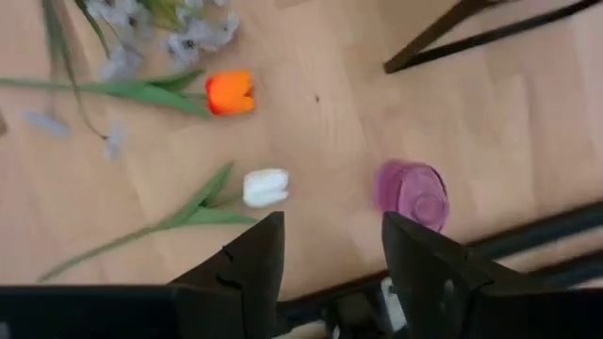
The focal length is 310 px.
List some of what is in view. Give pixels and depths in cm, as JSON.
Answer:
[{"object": "small purple cup", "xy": [413, 192], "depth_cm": 25.6}]

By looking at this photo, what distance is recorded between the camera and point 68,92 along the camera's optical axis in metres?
0.286

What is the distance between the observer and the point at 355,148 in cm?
31.1

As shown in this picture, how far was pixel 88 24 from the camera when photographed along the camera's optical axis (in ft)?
0.921

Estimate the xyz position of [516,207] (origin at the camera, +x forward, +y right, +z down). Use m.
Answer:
(0.329, 0.232, 0.039)

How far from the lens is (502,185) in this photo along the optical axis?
1.068 feet

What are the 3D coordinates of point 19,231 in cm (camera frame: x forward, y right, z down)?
(29.6, -27.9, 5.8)

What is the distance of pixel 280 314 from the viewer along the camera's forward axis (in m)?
0.309

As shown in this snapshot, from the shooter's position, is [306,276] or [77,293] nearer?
[77,293]

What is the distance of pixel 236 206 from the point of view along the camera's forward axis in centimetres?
31.0

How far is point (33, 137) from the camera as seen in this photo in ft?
0.945

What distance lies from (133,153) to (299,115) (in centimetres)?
16.7

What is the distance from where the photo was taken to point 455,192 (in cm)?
32.3

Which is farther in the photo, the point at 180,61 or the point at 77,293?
the point at 180,61

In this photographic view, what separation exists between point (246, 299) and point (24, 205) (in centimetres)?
34.9

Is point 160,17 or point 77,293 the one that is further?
point 160,17

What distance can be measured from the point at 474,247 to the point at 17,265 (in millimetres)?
465

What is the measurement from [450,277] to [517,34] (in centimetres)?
34.8
